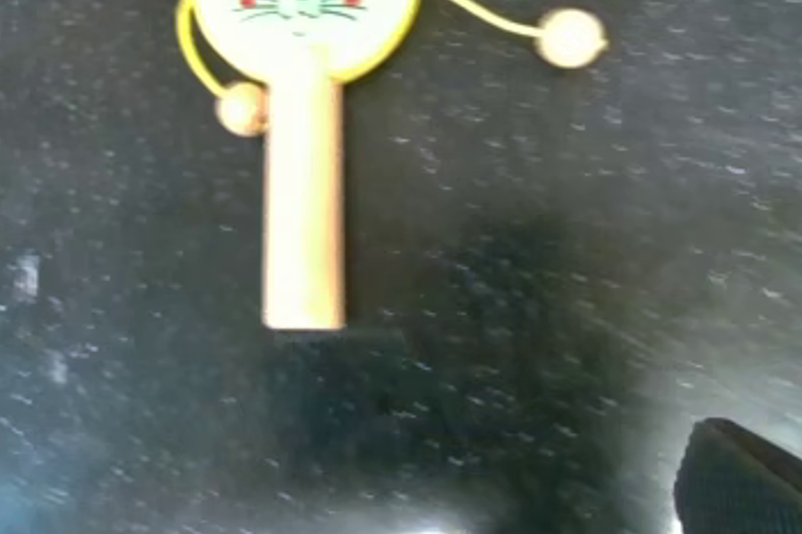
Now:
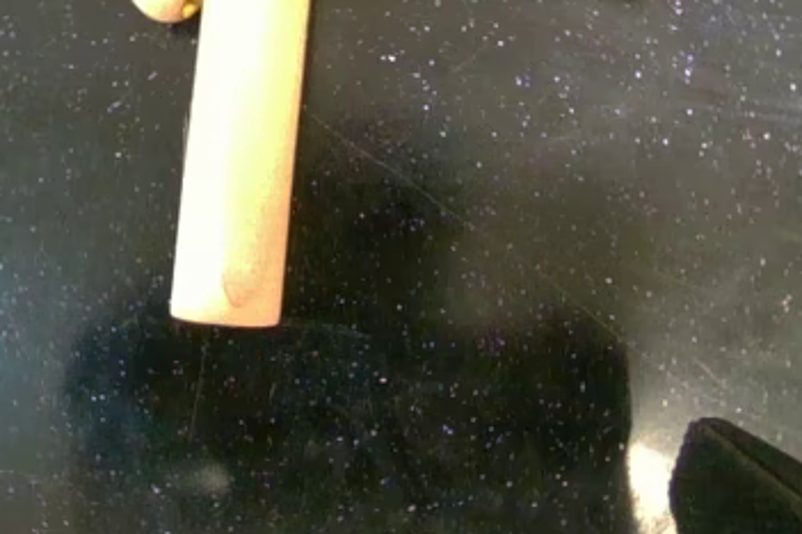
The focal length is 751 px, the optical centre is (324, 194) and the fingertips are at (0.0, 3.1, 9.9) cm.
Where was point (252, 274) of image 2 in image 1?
[317, 292]
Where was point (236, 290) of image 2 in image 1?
[307, 304]
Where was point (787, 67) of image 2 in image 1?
[687, 107]
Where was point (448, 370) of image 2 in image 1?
[472, 357]
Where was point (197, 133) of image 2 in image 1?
[273, 205]
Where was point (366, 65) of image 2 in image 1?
[387, 147]
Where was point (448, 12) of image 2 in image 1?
[439, 104]
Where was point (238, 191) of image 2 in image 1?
[302, 240]
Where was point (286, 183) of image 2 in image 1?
[336, 232]
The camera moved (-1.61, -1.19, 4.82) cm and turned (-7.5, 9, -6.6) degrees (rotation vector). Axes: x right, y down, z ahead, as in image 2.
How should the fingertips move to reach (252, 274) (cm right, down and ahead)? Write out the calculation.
Same point in image 1: (317, 292)
Lens distortion: small
Corrected for the turn = (317, 292) rotated by (7.5, -9, 6.6) degrees = (193, 186)
Shift in y = 186 - 274 = -88 px
Pixels from centre = 186 - 194 = -8 px
Depth = (focal length * move down - pixels from centre * move ahead) / shift = (751 * (-1.19) - (-8) * 4.82) / (-88) = (-893.69 - (-38.56)) / (-88) = -855.13 / (-88) = 9.7 cm
Right of the camera = (x - centre x) * depth / focal length = (252 - 324) * 9.7 / 751 = -0.9 cm
Down from the camera = (y - centre y) * depth / focal length = (274 - 194) * 9.7 / 751 = 1.0 cm
Offset = (right, down, depth) - fingertips = (-0.9, 1.0, 9.7) - (0.0, 3.1, 9.9) = (-0.9, -2.1, -0.2) cm
Between the fingers? no
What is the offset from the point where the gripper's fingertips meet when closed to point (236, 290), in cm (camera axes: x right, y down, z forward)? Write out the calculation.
Same point in image 1: (307, 304)
Lens distortion: small
Corrected for the turn = (307, 304) rotated by (7.5, -9, 6.6) degrees = (181, 196)
Shift in y = 196 - 290 = -94 px
Pixels from centre = 196 - 194 = 2 px
Depth = (focal length * move down - pixels from centre * move ahead) / shift = (751 * (-1.19) - 2 * 4.82) / (-94) = (-893.69 - 9.64) / (-94) = -903.33 / (-94) = 9.6 cm
Right of the camera = (x - centre x) * depth / focal length = (236 - 324) * 9.6 / 751 = -1.1 cm
Down from the camera = (y - centre y) * depth / focal length = (290 - 194) * 9.6 / 751 = 1.2 cm
Offset = (right, down, depth) - fingertips = (-1.1, 1.2, 9.6) - (0.0, 3.1, 9.9) = (-1.1, -1.9, -0.3) cm
Between the fingers? maybe
